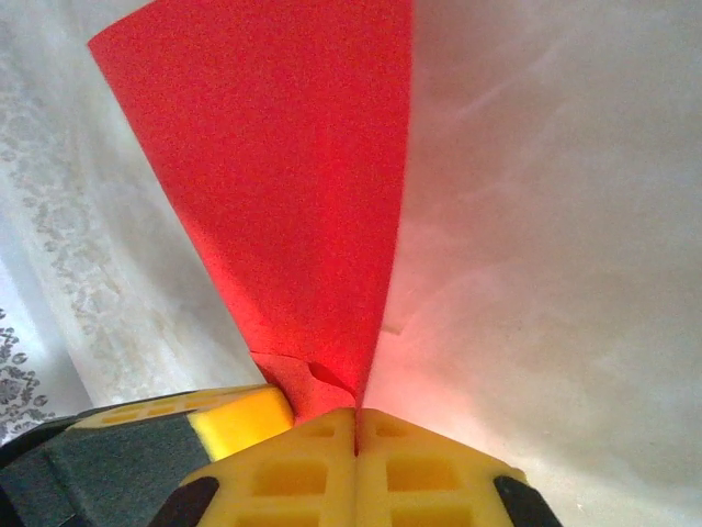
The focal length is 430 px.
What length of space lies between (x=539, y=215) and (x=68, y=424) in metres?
0.146

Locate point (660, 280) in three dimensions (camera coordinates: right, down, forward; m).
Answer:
(0.045, 0.002, 0.062)

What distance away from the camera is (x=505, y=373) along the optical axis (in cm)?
8.7

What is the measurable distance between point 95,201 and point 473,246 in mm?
221

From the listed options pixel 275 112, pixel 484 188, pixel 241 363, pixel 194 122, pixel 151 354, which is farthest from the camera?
pixel 151 354

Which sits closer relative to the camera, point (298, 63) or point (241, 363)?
point (298, 63)

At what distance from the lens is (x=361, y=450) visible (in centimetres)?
7.1

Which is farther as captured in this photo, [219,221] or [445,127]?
[219,221]

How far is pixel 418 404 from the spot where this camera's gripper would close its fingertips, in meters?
0.023

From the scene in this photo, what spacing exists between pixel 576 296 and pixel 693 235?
0.062ft

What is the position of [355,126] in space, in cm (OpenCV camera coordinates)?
(0.1, -2.9, 8.9)

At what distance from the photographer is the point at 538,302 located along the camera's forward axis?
7.7cm

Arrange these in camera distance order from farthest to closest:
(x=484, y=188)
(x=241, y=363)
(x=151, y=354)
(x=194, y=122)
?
(x=151, y=354), (x=241, y=363), (x=194, y=122), (x=484, y=188)

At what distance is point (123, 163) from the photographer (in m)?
0.185

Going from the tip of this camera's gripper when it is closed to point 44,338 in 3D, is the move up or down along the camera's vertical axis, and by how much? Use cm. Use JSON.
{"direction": "down", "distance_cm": 5.5}

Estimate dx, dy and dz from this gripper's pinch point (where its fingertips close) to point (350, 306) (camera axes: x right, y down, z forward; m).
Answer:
(-0.001, -0.025, 0.018)

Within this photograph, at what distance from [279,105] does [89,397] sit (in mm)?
616

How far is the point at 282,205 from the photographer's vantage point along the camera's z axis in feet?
0.369

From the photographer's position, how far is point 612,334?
0.070 meters

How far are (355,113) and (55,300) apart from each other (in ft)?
1.543

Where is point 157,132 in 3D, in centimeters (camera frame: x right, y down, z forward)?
(-6.1, -4.3, 13.5)

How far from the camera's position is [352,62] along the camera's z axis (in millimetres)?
83

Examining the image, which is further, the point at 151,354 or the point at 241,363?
the point at 151,354

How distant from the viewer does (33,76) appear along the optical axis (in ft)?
0.740

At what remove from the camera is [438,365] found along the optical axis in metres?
0.099

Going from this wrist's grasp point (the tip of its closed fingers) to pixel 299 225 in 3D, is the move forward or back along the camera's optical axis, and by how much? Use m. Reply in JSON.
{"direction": "forward", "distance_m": 0.018}

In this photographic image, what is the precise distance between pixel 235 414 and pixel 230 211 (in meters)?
0.060
